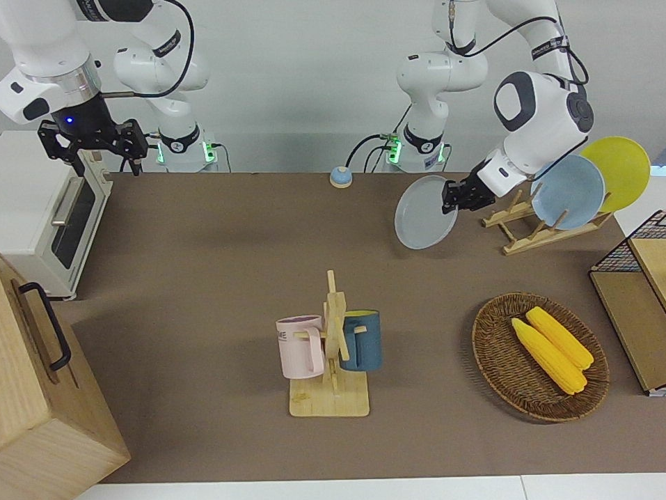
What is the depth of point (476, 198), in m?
0.93
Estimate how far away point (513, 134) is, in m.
0.79
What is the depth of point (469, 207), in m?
0.98
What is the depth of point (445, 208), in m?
0.99
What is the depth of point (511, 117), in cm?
77.8
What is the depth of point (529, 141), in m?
0.76
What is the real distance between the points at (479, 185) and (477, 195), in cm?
6.1
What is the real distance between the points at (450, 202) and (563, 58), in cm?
34.4
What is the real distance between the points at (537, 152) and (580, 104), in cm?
9.7
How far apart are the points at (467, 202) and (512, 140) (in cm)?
18.9
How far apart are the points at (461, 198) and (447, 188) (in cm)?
4.4
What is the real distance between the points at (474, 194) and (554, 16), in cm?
36.1
